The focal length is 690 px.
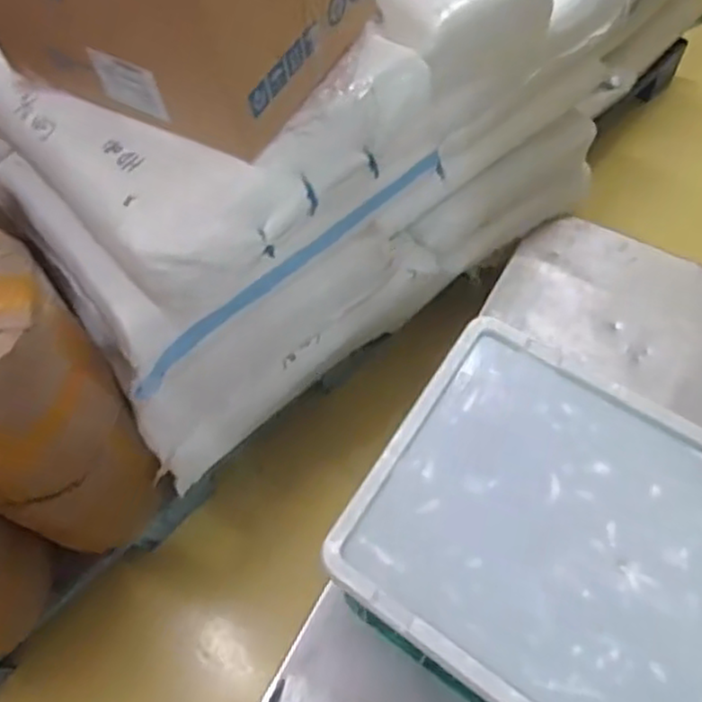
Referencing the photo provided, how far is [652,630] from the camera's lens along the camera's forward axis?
34.64 inches

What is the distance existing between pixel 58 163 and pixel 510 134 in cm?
74.2

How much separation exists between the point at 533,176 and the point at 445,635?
0.867 meters

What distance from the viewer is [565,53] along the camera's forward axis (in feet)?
3.633

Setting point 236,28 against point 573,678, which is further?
point 573,678

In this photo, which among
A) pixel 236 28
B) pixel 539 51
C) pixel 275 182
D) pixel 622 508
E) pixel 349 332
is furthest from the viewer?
pixel 349 332

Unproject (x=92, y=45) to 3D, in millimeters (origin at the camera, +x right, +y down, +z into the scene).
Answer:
(-304, -358, 748)

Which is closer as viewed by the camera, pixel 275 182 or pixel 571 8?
pixel 275 182

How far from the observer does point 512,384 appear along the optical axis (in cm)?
102.2

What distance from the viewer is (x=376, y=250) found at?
1.091 m

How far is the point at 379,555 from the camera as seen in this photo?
35.89 inches

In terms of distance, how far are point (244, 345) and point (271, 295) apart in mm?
95

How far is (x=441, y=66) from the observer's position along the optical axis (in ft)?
3.051

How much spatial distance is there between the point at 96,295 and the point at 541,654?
0.701 m

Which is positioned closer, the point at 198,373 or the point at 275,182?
the point at 275,182

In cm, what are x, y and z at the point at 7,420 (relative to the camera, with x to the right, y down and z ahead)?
(-40.2, 7.8, 79.9)

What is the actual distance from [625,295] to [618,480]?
1.951ft

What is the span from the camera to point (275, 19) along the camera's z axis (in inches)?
27.35

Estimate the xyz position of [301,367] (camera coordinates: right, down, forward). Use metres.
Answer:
(-0.086, 0.022, 1.182)

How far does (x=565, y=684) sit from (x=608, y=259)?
881 mm

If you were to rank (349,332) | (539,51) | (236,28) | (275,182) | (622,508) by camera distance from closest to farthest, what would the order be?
(236,28), (275,182), (622,508), (539,51), (349,332)

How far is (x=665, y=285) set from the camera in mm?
1410

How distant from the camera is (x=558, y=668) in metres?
0.863
